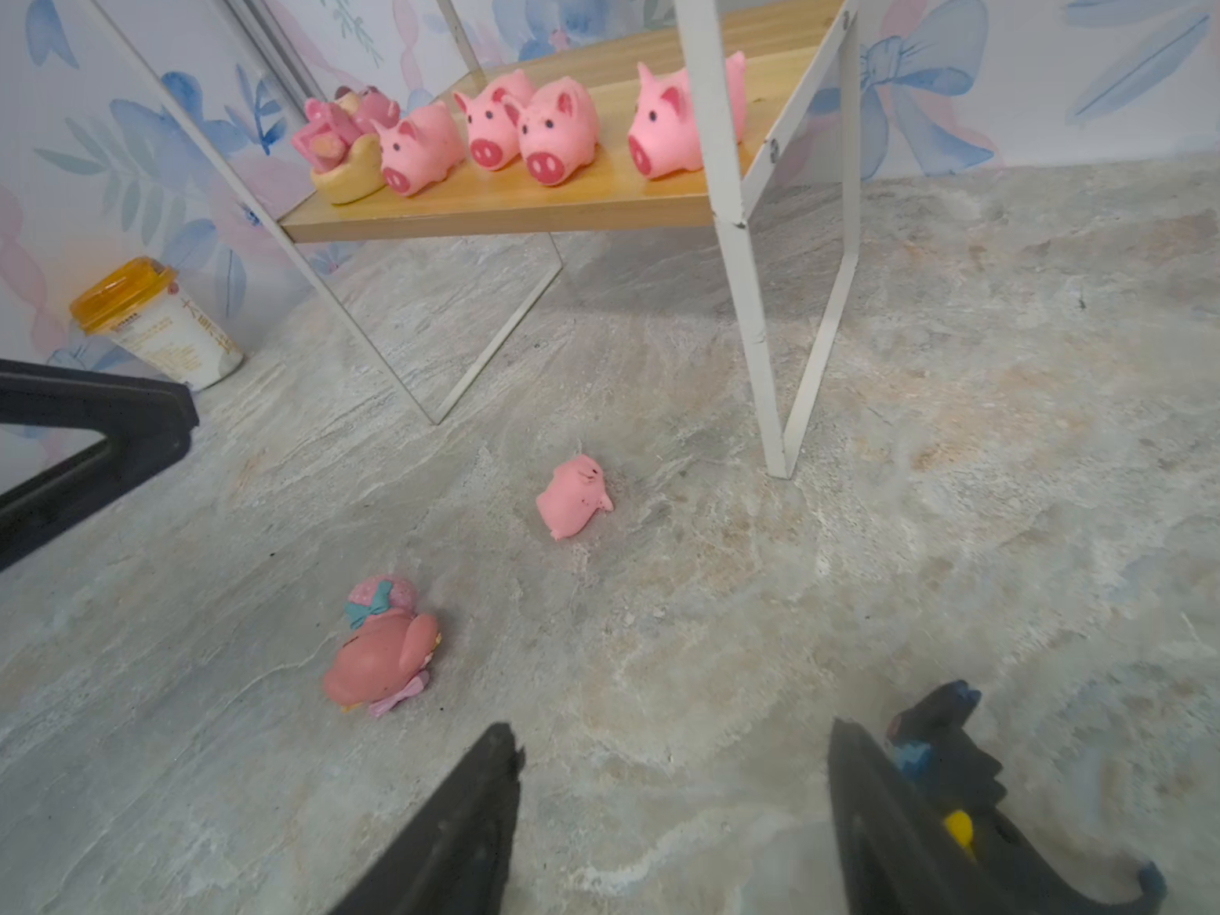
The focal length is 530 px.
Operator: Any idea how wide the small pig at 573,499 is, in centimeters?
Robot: 4.1 centimeters.
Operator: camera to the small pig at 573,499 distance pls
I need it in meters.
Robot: 0.302 meters.
